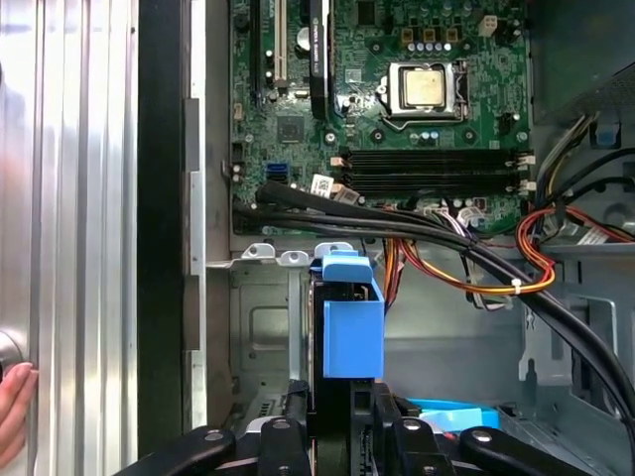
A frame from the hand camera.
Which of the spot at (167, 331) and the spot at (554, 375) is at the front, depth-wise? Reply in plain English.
It's the spot at (167, 331).
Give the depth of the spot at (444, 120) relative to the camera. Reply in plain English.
318 mm from the camera.
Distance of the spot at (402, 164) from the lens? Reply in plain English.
313 mm.
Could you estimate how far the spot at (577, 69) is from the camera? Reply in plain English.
About 273 mm from the camera.
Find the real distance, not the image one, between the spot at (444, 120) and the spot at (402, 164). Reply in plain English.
approx 52 mm
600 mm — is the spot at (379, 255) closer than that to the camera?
yes
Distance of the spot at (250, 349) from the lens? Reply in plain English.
About 326 mm.
